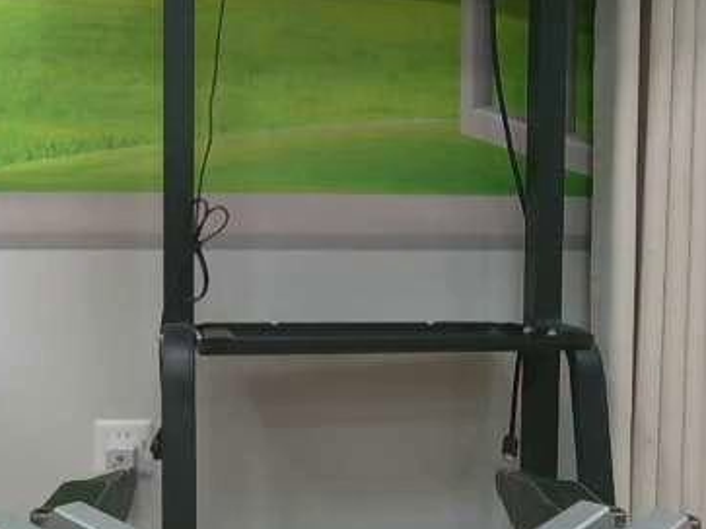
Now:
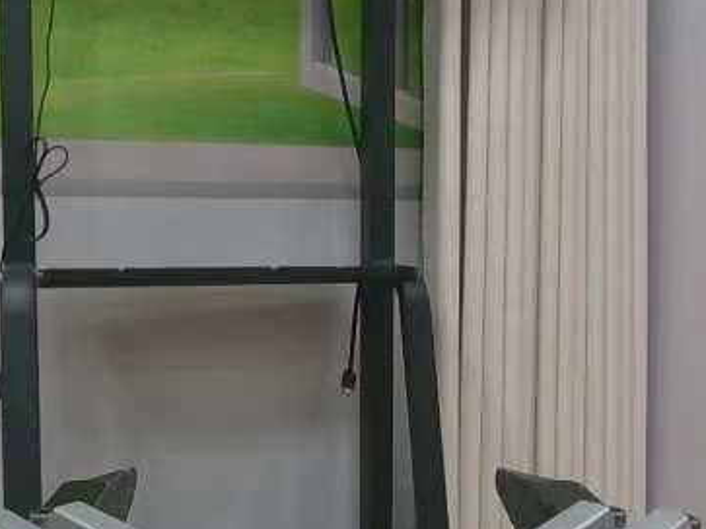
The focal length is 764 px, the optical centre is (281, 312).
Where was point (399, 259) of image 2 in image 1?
[566, 314]
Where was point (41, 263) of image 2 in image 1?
[198, 320]
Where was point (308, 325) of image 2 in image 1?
[464, 382]
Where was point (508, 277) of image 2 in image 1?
[690, 339]
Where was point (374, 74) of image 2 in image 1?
[542, 121]
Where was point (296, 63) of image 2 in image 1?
[457, 110]
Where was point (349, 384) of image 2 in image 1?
[510, 450]
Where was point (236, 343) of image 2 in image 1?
[389, 399]
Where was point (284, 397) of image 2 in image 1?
[438, 456]
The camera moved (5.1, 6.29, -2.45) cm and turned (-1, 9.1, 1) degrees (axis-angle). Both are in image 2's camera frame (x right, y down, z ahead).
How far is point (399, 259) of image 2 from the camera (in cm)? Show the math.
Same point in image 1: (566, 314)
Lens distortion: small
Corrected for the turn = (566, 314) rotated by (1, -9.1, -1) degrees = (434, 297)
Parallax in y = 297 - 259 = 38 px
Pixels from centre = 297 - 312 = -15 px
Depth = (focal length * move down - pixels from centre * move ahead) / parallax = (764 * 6.29 - (-15) * (-2.45)) / 38 = (4805.56 - 36.75) / 38 = 4768.81 / 38 = 125.5 cm
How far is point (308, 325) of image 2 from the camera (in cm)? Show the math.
Same point in image 1: (464, 382)
Lens distortion: small
Corrected for the turn = (464, 382) rotated by (1, -9.1, -1) degrees = (340, 365)
Parallax in y = 365 - 325 = 40 px
Pixels from centre = 365 - 312 = 53 px
Depth = (focal length * move down - pixels from centre * move ahead) / parallax = (764 * 6.29 - 53 * (-2.45)) / 40 = (4805.56 - (-129.85)) / 40 = 4935.41 / 40 = 123.4 cm
